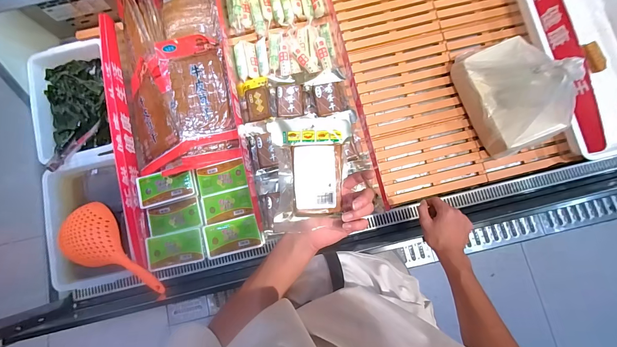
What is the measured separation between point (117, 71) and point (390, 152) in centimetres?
85.1

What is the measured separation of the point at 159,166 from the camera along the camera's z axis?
761 millimetres

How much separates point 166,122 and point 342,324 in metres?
0.691

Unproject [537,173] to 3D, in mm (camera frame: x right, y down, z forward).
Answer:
(676, -1, 809)

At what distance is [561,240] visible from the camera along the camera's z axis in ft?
4.192

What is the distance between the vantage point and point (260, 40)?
0.886 meters

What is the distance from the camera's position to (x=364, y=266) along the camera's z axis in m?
0.498

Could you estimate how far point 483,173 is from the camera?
848 mm

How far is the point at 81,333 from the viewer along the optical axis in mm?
1442

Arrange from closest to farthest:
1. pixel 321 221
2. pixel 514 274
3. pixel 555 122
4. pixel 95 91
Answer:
1. pixel 321 221
2. pixel 555 122
3. pixel 95 91
4. pixel 514 274

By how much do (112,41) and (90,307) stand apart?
0.756 metres

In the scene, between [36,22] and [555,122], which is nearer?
[555,122]

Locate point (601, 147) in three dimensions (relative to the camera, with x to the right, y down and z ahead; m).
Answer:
(0.793, -0.071, 0.743)

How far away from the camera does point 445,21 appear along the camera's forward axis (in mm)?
900

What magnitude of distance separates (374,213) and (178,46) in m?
0.721

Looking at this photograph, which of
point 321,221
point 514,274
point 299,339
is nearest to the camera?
point 299,339

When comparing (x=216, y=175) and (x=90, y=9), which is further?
(x=90, y=9)

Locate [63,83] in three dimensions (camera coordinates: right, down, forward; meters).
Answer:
(-0.746, -0.275, 0.835)

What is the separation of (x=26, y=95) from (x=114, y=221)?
1.498 ft

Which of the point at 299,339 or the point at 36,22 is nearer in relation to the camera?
the point at 299,339

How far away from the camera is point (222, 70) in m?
0.781

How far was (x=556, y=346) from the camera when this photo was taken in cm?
131.1

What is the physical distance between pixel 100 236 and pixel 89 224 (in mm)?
44
